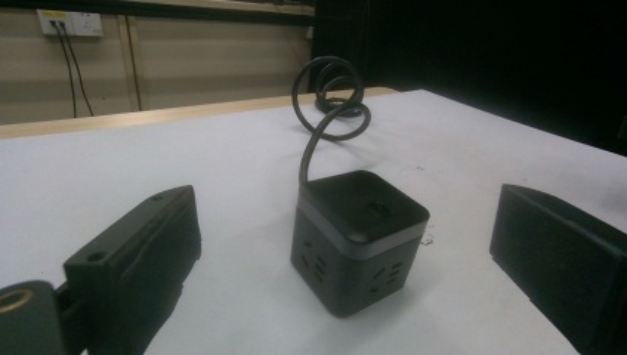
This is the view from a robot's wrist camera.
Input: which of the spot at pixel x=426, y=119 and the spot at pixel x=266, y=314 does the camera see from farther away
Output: the spot at pixel x=426, y=119
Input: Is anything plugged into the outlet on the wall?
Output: Yes, dark cords are.
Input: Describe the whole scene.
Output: A black cube-shaped power strip with socket openings on its sides sits on a white tabletop, its dark cable looping away behind it. Two dark gripper fingers reach in from the left and right. In the background, cords are plugged into a white wall outlet, and a dark area fills the upper right.
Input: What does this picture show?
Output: It shows a black cube-shaped power strip with a looping cord on a white table, between two dark gripper fingers.
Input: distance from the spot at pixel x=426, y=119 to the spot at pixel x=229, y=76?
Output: about 131 centimeters
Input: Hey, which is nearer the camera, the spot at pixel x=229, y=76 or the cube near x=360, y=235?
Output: the cube near x=360, y=235
